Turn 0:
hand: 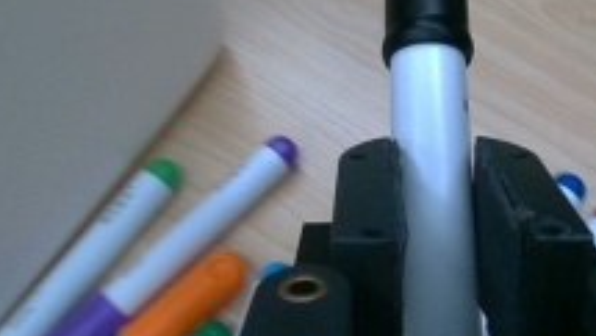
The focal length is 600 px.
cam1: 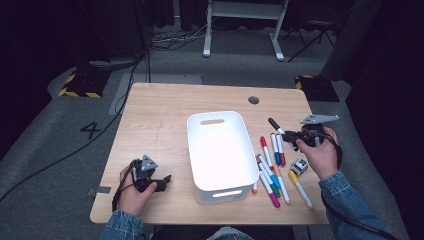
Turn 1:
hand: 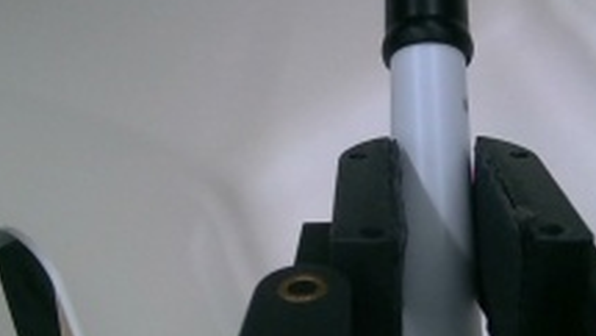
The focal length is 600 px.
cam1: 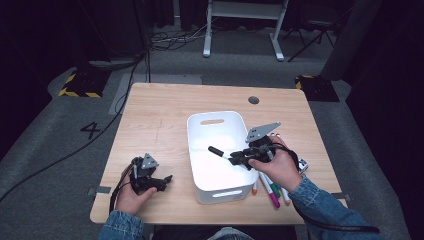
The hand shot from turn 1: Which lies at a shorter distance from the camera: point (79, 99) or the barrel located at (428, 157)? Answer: barrel located at (428, 157)
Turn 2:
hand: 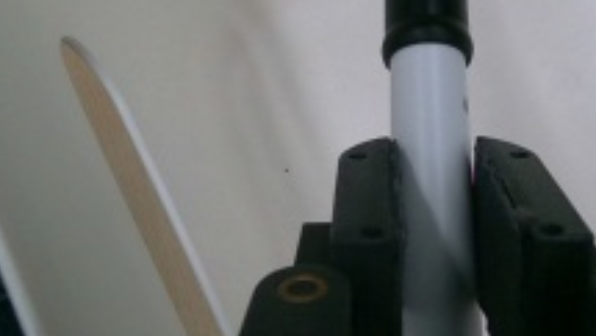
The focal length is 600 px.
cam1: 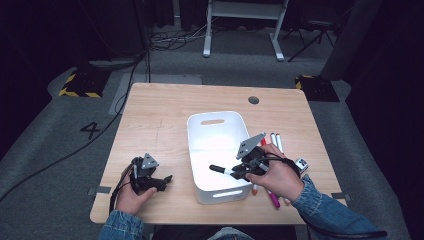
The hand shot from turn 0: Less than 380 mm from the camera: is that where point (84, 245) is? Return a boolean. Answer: true
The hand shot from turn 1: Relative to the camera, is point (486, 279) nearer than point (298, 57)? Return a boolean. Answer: true
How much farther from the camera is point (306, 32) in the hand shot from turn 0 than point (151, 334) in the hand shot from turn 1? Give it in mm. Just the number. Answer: 83
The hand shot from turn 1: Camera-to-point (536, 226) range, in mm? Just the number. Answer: 71
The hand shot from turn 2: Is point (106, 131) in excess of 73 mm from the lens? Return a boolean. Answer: true
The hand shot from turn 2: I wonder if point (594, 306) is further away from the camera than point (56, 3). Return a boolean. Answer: false
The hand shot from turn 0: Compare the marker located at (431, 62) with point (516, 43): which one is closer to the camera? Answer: marker located at (431, 62)
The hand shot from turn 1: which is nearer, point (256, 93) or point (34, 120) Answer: point (34, 120)
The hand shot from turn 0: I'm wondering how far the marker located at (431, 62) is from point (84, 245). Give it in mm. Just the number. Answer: 163
